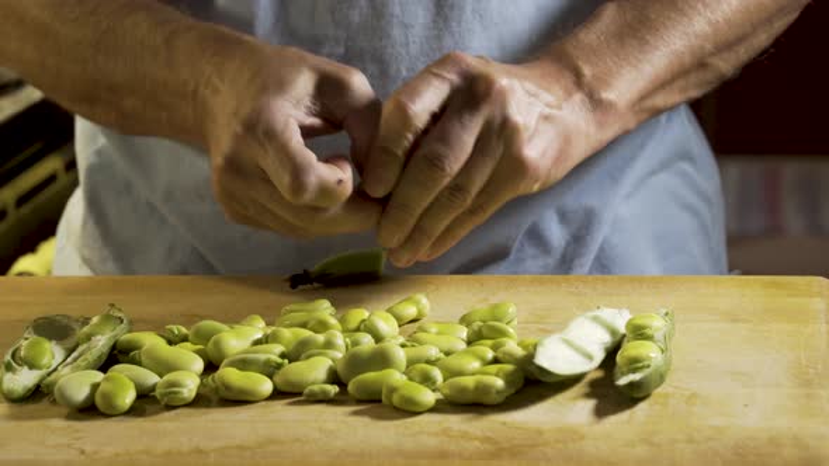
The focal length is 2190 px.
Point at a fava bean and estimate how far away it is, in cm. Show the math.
Pixel: (645, 354)
Edge pixels: (631, 396), (659, 310)
Size in pixels = √((659 - 631)² + (396 - 310)²) = 90 px
Physical size ≈ 4.5 cm
Depth = focal length · physical size / size in pixels = 2190 · 4.5 / 90 = 109.5 cm
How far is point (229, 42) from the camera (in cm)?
122.6
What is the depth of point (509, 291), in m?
1.245
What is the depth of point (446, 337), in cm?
114.7
